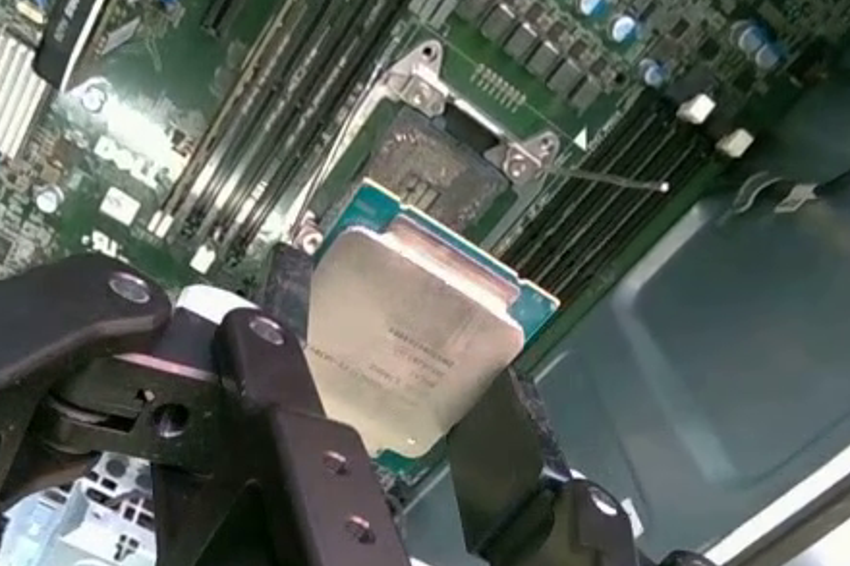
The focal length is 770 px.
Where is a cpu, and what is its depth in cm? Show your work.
Position in the image: (416, 337)
Edges: (311, 276), (484, 390)
Apparent span = sqrt((484 - 311)**2 + (390 - 276)**2) = 207 px
Real span ~ 4.1 cm
Distance = focal length * real span / apparent span = 770 * 4.1 / 207 = 15.3 cm
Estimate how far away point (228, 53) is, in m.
0.273
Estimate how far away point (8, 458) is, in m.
0.092
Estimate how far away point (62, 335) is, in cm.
8.9
